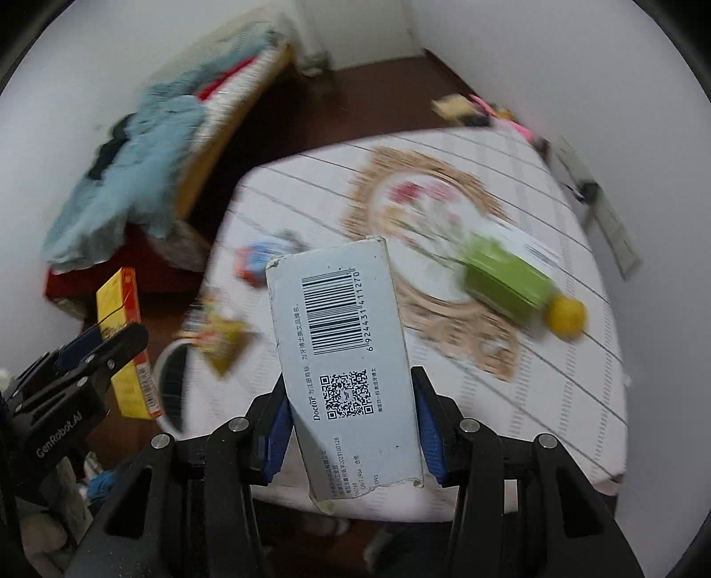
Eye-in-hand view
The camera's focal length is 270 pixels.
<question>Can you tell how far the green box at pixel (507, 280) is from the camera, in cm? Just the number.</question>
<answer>21</answer>
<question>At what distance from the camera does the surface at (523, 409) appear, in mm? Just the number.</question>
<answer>213</answer>
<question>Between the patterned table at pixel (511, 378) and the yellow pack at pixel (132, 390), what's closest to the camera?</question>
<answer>yellow pack</answer>
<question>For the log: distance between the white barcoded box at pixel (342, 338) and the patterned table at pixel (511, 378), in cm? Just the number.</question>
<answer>21</answer>
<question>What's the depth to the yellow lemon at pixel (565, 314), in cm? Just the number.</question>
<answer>21</answer>
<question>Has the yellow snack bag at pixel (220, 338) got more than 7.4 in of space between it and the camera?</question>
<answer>yes</answer>
